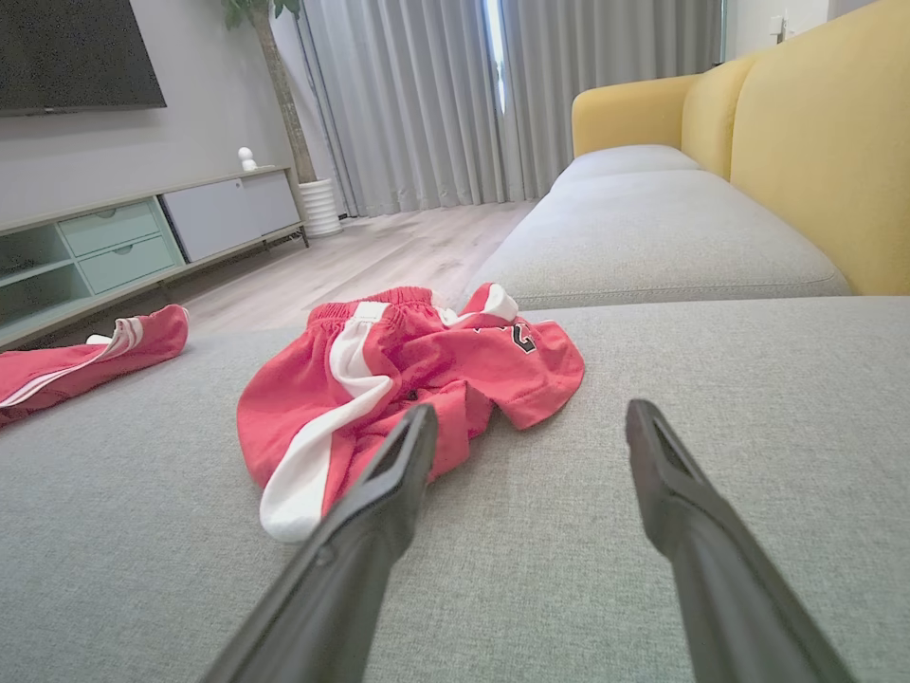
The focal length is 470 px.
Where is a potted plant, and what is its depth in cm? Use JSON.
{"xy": [319, 200], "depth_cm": 317.6}
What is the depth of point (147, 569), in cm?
23.8
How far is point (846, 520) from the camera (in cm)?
20.8
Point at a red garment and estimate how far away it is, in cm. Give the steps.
Position in the image: (387, 352)
Edge pixels: (243, 454), (527, 322)
Apparent span = sqrt((527 - 243)^2 + (454 - 322)^2) = 313 px
Real span ≈ 18.7 cm
Depth = focal length * real span / apparent span = 470 * 18.7 / 313 = 28.1 cm
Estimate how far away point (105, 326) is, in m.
1.967
